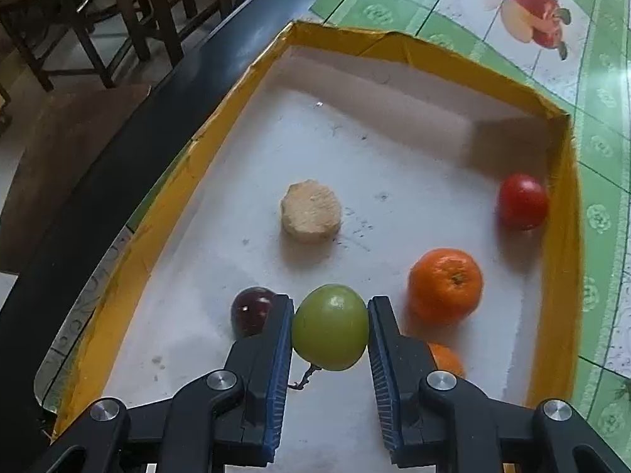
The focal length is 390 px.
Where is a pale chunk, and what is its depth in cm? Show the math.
Pixel: (311, 208)
Edges: (310, 179), (310, 243)
Span in pixels = 243 - 179 = 64 px
Actual span ~ 3.1 cm
Distance = focal length * actual span / span in pixels = 390 * 3.1 / 64 = 18.9 cm
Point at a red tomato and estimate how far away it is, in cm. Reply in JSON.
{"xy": [522, 201], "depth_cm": 19.1}
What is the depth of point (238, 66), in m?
0.25
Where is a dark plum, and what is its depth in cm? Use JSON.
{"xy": [253, 309], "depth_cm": 15.4}
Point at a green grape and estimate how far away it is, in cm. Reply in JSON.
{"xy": [331, 326], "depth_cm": 10.9}
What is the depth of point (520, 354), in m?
0.18
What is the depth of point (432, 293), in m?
0.16
